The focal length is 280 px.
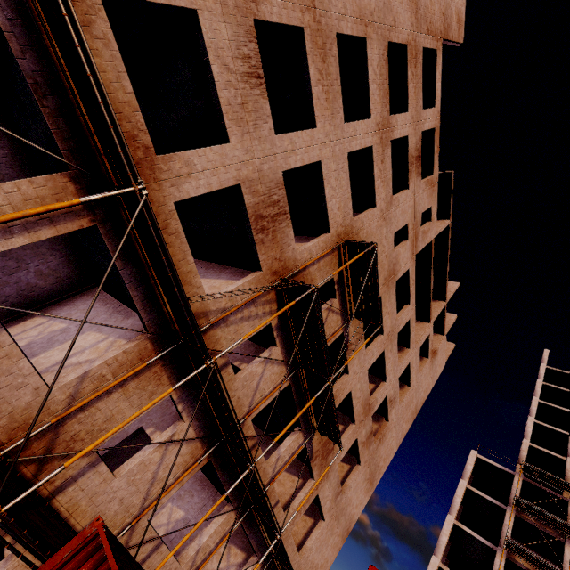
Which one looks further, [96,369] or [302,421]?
[302,421]

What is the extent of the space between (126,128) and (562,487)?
43.1m

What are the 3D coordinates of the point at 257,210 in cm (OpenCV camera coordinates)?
(-87, -238, 912)

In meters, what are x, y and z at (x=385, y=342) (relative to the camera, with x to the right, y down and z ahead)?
(6.41, 3.67, 18.22)

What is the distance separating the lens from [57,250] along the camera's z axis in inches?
473

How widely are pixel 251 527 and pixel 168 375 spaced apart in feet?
28.1

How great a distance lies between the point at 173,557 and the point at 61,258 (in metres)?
11.9

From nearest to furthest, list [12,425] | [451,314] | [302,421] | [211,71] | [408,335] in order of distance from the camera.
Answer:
1. [12,425]
2. [211,71]
3. [302,421]
4. [408,335]
5. [451,314]

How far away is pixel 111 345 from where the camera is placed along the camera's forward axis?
8.05 m

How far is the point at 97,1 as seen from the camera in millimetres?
5496

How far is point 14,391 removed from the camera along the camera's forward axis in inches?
221

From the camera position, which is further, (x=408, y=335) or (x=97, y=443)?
(x=408, y=335)

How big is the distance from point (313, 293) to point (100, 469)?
7.26 meters

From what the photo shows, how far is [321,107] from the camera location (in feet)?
34.2

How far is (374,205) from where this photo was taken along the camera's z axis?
14.5 m

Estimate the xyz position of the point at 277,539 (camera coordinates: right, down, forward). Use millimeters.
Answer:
(-265, 8908, 9984)

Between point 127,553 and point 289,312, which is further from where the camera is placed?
point 289,312

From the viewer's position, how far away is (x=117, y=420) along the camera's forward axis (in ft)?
23.4

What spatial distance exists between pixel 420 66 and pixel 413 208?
7449 mm

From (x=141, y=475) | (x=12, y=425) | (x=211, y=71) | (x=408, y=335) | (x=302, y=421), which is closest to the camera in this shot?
(x=12, y=425)

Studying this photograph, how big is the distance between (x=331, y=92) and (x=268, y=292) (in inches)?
309

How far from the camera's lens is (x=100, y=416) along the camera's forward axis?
682 centimetres

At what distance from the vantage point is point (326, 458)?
1526cm
